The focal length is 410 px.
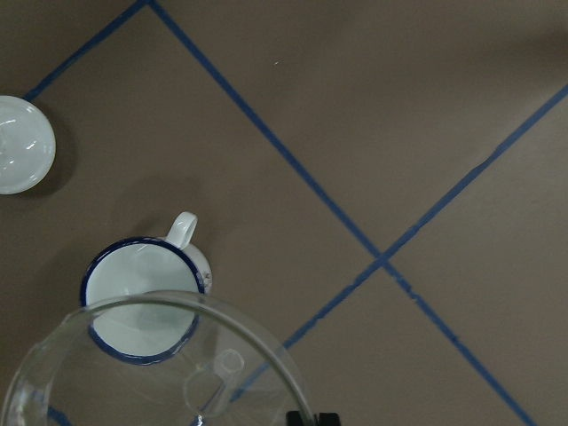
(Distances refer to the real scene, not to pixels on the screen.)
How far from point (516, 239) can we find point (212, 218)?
35.7 cm

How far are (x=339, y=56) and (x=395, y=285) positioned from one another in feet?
0.893

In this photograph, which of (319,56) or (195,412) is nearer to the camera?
(195,412)

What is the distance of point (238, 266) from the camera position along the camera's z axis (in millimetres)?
471

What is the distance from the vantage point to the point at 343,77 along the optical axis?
0.474m

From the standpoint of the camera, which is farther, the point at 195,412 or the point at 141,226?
the point at 141,226

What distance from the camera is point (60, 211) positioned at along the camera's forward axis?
0.461m

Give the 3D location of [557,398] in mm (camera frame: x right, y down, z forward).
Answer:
(328, 219, 492)

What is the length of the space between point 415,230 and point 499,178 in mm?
116

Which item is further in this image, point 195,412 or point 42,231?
point 42,231

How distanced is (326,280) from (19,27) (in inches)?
17.53

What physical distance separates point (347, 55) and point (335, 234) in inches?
8.13

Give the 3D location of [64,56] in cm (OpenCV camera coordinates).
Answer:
(-24.5, -17.7, 45.8)

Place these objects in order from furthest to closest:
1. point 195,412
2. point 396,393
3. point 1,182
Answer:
1. point 396,393
2. point 1,182
3. point 195,412

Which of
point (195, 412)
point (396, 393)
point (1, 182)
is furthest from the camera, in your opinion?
point (396, 393)

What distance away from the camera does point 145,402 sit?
0.232 meters

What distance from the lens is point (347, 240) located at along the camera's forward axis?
18.78 inches

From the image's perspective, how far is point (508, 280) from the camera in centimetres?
48.7

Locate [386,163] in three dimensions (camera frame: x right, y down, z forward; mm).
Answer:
(118, -60, 478)

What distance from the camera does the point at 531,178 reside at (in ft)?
1.597

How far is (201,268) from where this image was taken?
43.1 cm

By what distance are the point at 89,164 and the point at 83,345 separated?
297 millimetres

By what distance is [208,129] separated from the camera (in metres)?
0.467
